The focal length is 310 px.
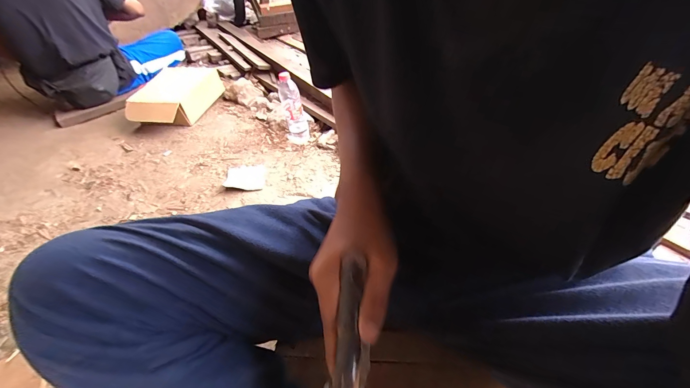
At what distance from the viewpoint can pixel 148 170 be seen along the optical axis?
1005 mm

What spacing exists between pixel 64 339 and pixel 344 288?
23.2cm

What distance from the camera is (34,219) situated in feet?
2.722

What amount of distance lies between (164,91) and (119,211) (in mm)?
905

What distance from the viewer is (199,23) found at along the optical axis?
2.027m

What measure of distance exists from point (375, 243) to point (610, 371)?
0.580 feet

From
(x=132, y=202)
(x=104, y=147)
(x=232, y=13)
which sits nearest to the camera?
(x=132, y=202)

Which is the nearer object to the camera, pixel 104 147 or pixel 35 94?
pixel 104 147

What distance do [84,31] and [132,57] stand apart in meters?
0.180

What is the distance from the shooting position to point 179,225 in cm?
31.6

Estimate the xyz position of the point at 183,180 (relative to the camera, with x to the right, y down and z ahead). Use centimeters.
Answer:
(-50.4, -4.2, 95.6)

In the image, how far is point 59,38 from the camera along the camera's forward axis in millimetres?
1110

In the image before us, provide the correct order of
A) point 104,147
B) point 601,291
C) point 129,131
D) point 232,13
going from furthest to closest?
point 232,13
point 129,131
point 104,147
point 601,291

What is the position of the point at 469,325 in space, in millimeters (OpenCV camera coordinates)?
(123, 130, 303)

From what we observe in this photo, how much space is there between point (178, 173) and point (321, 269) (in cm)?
91.7

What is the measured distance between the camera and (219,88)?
141.8 centimetres

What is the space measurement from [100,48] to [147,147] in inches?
21.85

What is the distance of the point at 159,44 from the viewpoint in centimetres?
154.6

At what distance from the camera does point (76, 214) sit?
0.839 metres

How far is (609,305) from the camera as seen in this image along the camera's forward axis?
0.229 metres

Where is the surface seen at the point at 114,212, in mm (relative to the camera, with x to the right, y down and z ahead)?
(-640, 52, 851)

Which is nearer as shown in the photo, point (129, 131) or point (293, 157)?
point (293, 157)

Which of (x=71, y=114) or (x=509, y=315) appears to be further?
(x=71, y=114)
